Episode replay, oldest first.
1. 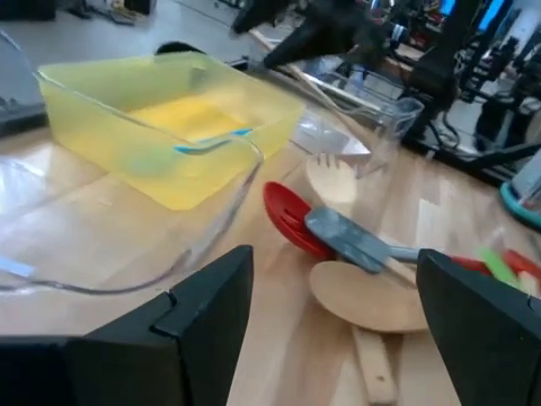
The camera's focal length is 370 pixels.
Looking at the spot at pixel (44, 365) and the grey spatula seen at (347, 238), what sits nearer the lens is the spot at pixel (44, 365).
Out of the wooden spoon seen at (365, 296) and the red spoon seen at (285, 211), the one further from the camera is the red spoon.
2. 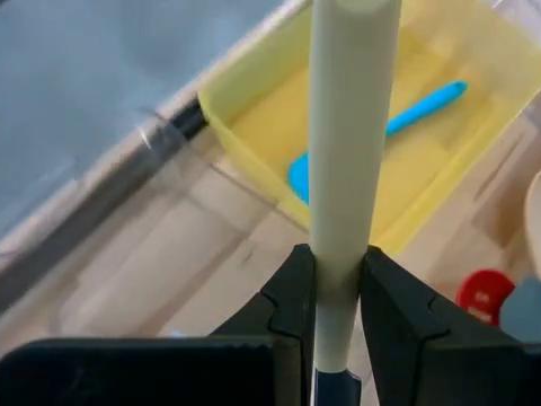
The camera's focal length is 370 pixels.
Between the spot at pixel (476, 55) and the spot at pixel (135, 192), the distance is 34.5 centimeters.
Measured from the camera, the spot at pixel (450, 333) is 5.8 centimeters away.
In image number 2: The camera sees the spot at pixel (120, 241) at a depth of 29.5 centimeters.
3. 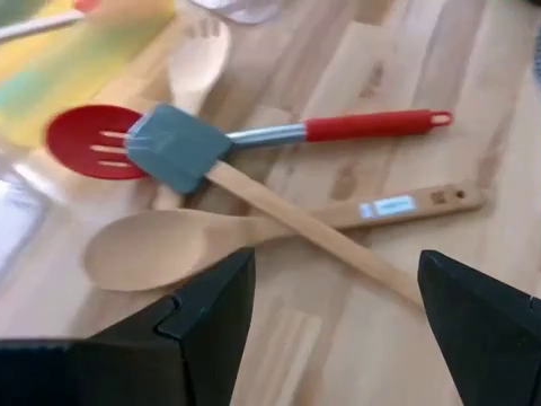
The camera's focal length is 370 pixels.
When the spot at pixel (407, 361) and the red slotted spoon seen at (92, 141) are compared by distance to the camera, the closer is the spot at pixel (407, 361).
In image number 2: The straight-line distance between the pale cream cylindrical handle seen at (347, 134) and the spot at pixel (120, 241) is 25.8 centimeters.
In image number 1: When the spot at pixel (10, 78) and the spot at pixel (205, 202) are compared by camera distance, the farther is the spot at pixel (10, 78).
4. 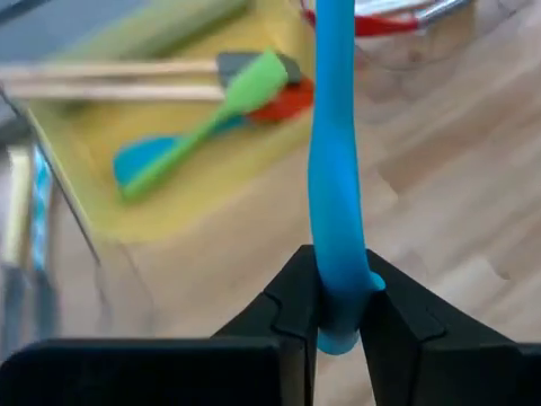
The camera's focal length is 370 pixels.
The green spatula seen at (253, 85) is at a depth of 35.1 centimeters.
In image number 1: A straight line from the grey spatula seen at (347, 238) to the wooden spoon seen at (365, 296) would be 6.4 centimeters long.
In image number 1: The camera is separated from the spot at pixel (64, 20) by 309.7 centimeters.
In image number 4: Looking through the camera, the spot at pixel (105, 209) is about 37.5 centimeters away.
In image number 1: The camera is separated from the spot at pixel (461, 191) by 58.4 centimeters.
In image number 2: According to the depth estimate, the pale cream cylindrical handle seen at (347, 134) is 7.9 centimeters from the camera.
